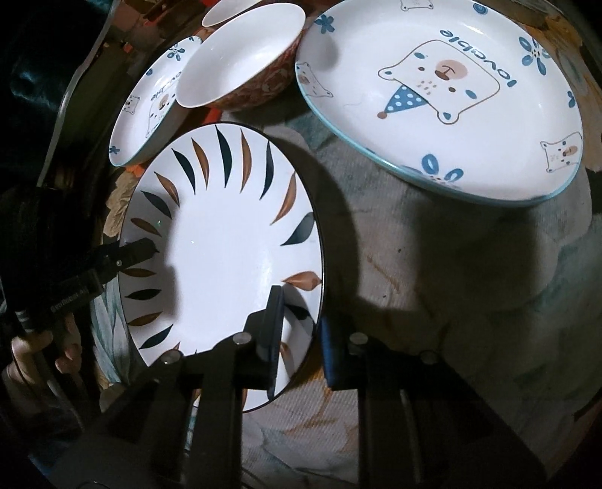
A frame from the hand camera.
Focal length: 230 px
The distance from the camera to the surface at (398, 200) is 117 mm.
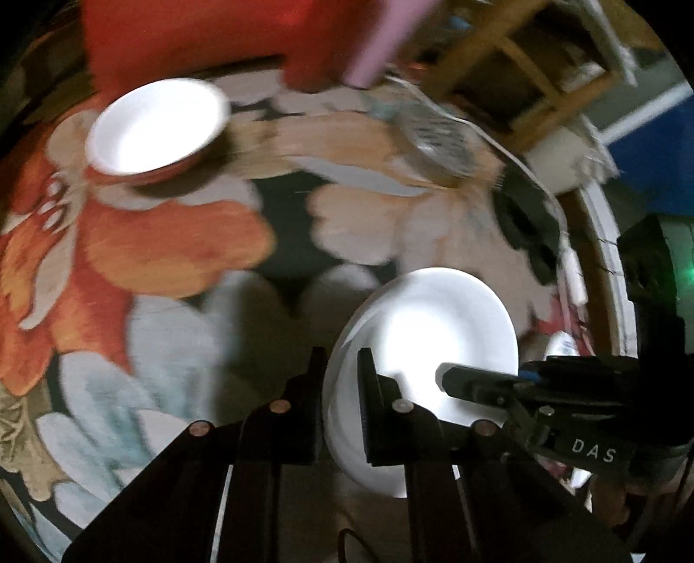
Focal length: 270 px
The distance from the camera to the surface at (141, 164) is 152 mm.
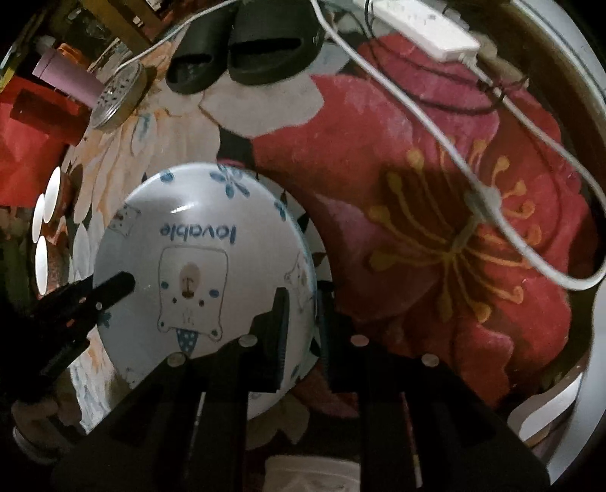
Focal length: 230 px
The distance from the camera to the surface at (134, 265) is 167 mm.
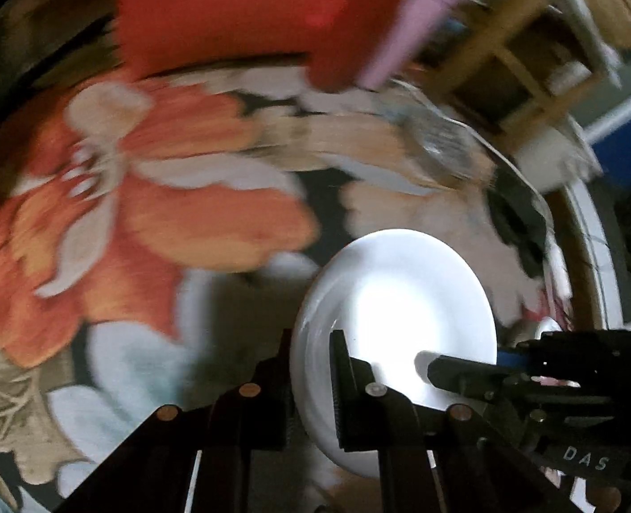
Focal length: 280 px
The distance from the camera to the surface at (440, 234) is 313 mm.
